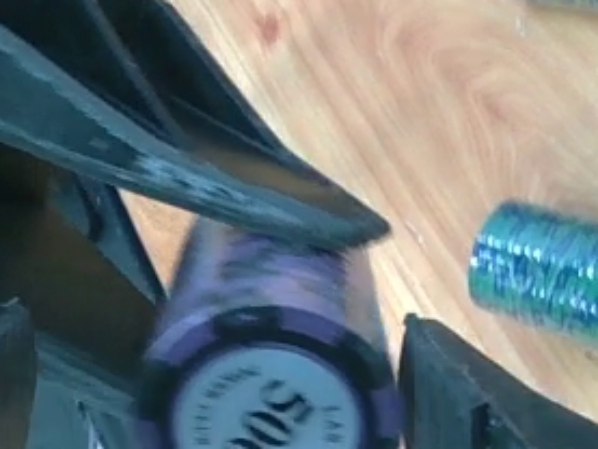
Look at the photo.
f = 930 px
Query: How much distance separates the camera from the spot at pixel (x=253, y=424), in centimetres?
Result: 13.3 cm
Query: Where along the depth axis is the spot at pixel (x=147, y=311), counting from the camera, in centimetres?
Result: 16.5 cm
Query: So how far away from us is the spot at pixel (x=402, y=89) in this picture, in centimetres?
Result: 38.8 cm
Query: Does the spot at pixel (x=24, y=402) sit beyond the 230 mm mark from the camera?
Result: no
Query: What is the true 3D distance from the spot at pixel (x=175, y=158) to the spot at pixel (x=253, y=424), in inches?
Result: 1.8 in
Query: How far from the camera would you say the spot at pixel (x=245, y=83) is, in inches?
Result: 17.4 in
